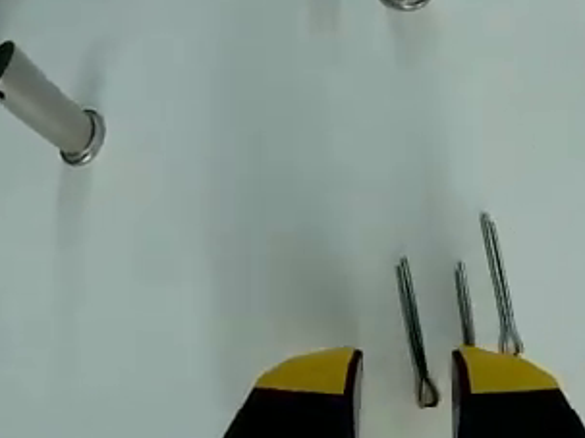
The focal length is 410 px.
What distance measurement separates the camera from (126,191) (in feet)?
0.530

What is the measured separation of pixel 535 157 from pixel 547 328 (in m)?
0.067

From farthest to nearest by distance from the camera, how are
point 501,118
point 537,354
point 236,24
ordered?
point 236,24
point 501,118
point 537,354

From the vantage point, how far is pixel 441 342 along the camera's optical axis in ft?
0.420

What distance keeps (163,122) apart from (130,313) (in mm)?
79

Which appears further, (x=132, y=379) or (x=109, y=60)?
(x=109, y=60)

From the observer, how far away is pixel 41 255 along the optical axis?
16.3 cm

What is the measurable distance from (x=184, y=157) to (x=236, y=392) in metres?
0.091

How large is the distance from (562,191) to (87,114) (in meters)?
0.202

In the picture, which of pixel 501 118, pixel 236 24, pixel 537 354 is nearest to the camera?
pixel 537 354

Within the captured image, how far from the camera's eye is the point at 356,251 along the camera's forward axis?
0.460 ft

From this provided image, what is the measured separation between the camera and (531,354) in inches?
4.74

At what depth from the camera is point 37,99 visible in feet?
0.402

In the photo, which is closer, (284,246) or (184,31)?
(284,246)

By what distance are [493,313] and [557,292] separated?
0.026 meters

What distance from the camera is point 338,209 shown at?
0.145m

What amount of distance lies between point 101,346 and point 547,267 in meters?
0.175

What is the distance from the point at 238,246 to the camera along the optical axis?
148 mm

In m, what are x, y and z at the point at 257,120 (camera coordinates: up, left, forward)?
(0.038, 0.014, 0.158)

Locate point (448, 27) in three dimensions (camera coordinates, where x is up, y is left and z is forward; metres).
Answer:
(0.084, -0.066, 0.155)

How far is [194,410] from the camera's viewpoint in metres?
0.137

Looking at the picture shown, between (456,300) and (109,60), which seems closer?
(456,300)

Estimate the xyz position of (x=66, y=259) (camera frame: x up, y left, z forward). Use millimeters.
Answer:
(-20, 100, 160)
